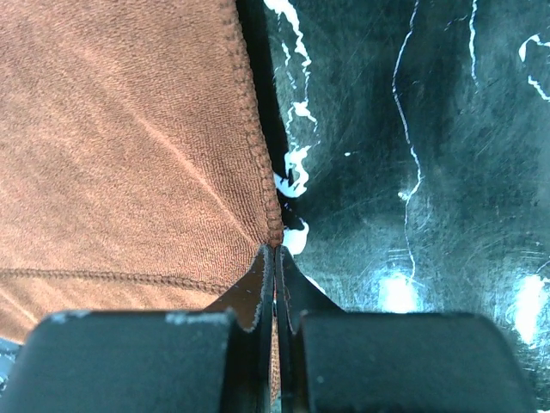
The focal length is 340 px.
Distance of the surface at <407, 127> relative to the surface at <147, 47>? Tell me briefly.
The surface at <147, 47> and the surface at <407, 127> sit about 9.9 centimetres from each other.
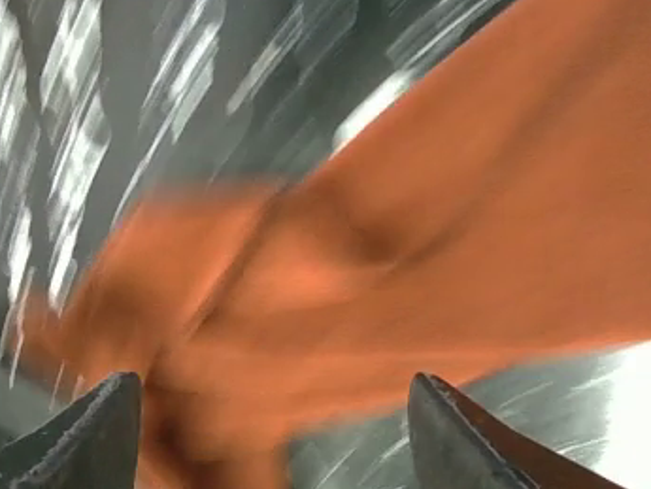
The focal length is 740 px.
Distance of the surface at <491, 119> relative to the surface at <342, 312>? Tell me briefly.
The surface at <342, 312> and the surface at <491, 119> sit about 9.2 centimetres from each other.
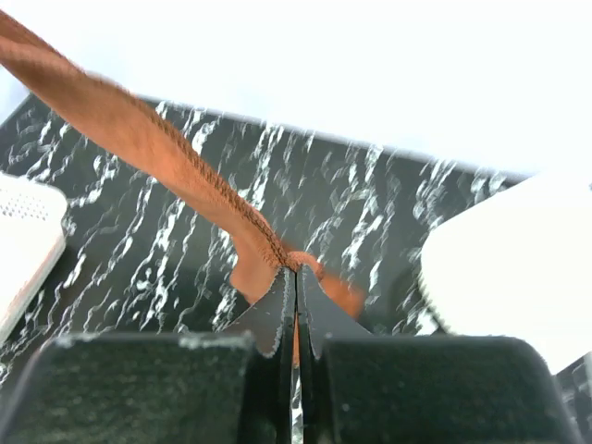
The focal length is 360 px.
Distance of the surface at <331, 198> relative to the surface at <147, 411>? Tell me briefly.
The surface at <147, 411> and the surface at <331, 198> sit about 65.6 centimetres from each other.
